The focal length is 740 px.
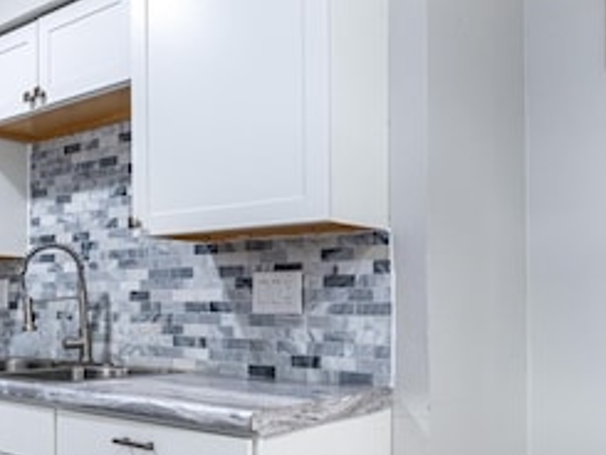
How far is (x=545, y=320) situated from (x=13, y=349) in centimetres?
188

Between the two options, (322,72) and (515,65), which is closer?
(322,72)

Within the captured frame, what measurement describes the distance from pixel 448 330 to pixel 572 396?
699mm

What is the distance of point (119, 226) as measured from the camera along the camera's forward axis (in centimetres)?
248

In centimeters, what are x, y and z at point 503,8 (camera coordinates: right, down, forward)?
(56, -63, 247)

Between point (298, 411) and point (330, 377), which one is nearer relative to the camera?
point (298, 411)

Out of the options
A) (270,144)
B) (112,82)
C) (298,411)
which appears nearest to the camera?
(298,411)

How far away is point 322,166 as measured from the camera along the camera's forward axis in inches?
68.2

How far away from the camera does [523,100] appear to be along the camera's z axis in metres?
2.59

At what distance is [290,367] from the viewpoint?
2048mm

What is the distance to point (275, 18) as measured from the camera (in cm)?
183

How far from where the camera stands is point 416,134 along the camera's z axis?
6.37 feet

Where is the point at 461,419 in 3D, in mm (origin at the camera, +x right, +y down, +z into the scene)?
(394, 503, 2017)

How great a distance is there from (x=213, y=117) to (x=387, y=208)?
0.49 metres

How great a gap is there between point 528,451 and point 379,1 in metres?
1.45

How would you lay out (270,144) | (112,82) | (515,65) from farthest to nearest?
1. (515,65)
2. (112,82)
3. (270,144)

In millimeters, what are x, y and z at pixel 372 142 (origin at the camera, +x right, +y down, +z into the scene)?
(149, -198, 1897)

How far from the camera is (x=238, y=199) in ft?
6.05

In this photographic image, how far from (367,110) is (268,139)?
248mm

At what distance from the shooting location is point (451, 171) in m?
2.04

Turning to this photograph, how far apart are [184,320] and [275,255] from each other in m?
0.39

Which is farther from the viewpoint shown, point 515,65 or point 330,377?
point 515,65

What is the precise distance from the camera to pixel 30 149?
2.79 m
